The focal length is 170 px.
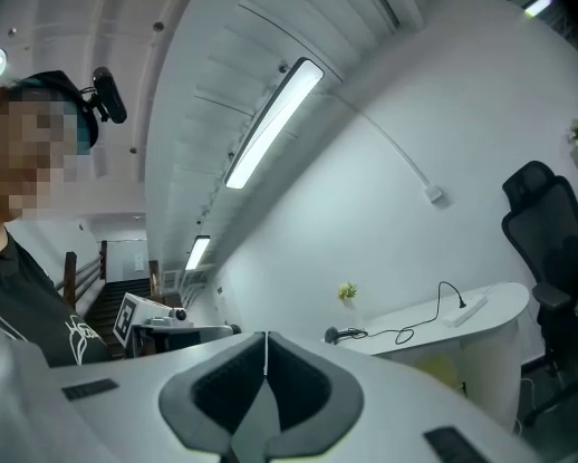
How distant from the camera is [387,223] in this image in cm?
119.9

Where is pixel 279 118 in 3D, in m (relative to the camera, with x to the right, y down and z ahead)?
(-0.051, -0.869, 1.191)

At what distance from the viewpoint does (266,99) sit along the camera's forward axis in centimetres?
136.7

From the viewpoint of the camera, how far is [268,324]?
7.069 feet

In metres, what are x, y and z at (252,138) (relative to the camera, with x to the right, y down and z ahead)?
(-0.270, -0.746, 1.253)

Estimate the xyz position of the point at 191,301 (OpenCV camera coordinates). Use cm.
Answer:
(-293.5, 211.7, 428.3)

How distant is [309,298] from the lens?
1.682 m

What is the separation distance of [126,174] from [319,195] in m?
4.606

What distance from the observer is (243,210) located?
2623mm

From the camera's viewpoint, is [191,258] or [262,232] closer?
[262,232]

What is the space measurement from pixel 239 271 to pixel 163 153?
211.3cm

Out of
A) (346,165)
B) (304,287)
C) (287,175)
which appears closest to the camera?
(346,165)

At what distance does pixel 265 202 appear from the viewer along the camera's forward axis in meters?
2.245

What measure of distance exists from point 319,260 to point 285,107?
1330mm

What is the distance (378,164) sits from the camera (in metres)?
1.245

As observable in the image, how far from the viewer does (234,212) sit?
2.614 metres

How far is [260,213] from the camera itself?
2.322 m

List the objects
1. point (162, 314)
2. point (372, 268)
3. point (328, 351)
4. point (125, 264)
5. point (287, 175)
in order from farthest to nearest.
1. point (125, 264)
2. point (287, 175)
3. point (372, 268)
4. point (162, 314)
5. point (328, 351)

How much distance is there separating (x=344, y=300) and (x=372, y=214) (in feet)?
2.254

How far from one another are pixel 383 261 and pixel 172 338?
1.371 meters

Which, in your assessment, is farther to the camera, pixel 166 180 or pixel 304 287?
pixel 304 287

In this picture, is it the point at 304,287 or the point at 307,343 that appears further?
the point at 304,287

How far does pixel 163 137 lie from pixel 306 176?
4.475ft
